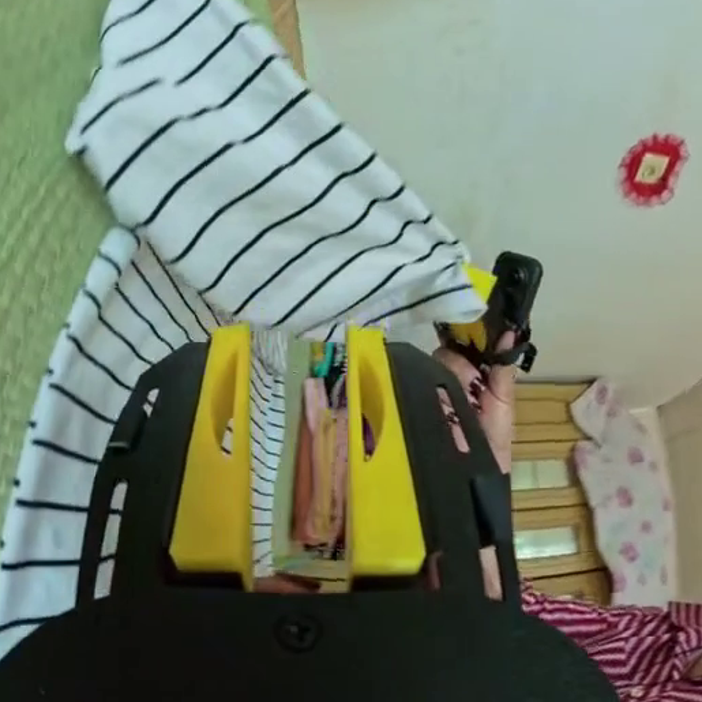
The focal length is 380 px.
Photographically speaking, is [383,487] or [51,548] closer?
[383,487]

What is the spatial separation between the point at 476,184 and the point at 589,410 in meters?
1.517

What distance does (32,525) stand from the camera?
4.51 inches

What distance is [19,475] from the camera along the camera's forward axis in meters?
0.114

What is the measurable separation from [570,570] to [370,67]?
2.169m

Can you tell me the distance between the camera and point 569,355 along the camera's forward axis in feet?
5.902

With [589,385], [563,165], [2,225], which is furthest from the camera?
[589,385]

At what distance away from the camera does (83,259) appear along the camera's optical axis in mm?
159

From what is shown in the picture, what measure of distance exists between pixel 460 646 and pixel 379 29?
934 millimetres

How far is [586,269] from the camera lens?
1258mm

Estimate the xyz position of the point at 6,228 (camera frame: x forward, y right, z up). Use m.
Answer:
(0.109, -0.139, 0.050)

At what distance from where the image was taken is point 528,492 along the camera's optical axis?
175.4cm

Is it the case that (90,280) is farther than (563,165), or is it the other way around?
(563,165)

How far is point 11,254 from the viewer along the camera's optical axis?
113mm

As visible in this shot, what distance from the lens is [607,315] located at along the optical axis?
4.906ft

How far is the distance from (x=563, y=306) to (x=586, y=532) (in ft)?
3.786

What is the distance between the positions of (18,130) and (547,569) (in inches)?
85.68

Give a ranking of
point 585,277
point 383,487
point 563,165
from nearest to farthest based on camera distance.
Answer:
point 383,487 → point 563,165 → point 585,277

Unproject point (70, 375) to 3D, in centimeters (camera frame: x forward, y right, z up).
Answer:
(14.8, -13.1, -1.2)

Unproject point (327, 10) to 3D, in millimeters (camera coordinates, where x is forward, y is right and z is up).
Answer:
(600, -21, 701)

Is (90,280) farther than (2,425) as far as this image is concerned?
Yes

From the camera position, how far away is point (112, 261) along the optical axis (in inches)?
6.73

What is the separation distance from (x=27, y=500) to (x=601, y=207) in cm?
138.2
